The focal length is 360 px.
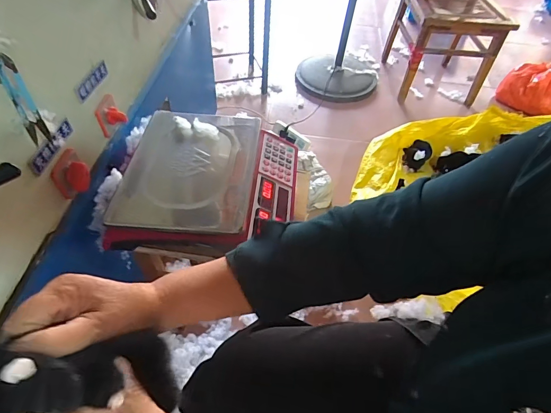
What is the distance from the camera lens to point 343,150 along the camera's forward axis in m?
1.493

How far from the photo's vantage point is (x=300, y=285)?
1.177 ft

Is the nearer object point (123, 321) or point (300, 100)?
point (123, 321)

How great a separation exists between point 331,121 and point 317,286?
1.354m

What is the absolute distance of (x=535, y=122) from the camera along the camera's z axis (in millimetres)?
1623

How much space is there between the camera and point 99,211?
604 millimetres

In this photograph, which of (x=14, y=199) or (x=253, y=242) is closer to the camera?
(x=253, y=242)

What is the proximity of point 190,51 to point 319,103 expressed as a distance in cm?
62.2

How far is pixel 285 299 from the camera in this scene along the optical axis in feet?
1.188

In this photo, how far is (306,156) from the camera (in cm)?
133.3

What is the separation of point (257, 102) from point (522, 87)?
1.283 metres

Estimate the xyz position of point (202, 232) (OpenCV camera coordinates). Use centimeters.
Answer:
(-11.7, 4.1, 58.4)

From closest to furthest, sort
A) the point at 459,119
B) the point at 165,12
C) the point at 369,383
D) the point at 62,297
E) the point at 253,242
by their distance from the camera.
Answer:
the point at 62,297
the point at 253,242
the point at 369,383
the point at 165,12
the point at 459,119

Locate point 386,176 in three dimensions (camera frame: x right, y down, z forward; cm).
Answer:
(39.3, -10.8, 124.4)

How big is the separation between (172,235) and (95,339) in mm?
334

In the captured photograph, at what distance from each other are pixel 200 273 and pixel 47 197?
1.105 feet

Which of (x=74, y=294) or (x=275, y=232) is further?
(x=275, y=232)

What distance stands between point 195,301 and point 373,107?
5.331 feet

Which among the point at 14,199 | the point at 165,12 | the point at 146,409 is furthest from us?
the point at 165,12

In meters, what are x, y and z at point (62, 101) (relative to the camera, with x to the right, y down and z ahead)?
(-0.392, -0.195, 0.675)

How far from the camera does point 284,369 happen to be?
451mm

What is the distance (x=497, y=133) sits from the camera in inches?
62.41

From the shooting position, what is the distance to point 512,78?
170.6cm
